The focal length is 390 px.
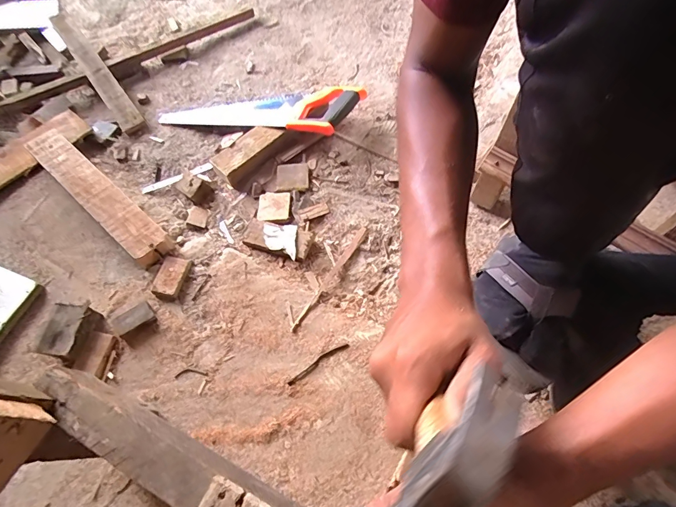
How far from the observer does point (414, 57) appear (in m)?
0.362

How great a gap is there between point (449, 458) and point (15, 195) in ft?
2.952

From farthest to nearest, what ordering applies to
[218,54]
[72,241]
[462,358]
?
[218,54] → [72,241] → [462,358]

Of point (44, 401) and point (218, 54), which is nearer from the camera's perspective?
point (44, 401)

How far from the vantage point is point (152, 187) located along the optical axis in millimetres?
759

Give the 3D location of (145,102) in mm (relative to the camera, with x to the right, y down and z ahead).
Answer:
(-432, -339, 872)

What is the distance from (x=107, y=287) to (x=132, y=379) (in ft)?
0.541

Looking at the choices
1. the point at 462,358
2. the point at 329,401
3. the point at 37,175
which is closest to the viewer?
the point at 462,358

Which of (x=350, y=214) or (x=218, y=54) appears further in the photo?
(x=218, y=54)

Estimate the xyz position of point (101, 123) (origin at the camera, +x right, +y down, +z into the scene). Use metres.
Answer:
(-0.514, -0.283, 0.844)

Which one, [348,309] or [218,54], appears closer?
[348,309]

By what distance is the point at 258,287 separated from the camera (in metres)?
0.610

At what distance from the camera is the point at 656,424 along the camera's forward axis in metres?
0.248

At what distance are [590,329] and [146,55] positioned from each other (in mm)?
1037

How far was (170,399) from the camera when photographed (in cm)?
53.5

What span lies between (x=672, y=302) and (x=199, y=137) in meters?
0.821

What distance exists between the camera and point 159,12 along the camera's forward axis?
41.14 inches

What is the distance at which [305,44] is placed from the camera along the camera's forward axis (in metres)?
0.923

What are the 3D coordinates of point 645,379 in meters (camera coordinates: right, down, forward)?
(0.206, 0.085, 0.260)

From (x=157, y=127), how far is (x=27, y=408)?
66.7cm

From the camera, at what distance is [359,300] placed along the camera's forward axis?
2.011 ft

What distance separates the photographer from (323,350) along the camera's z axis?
55.1cm
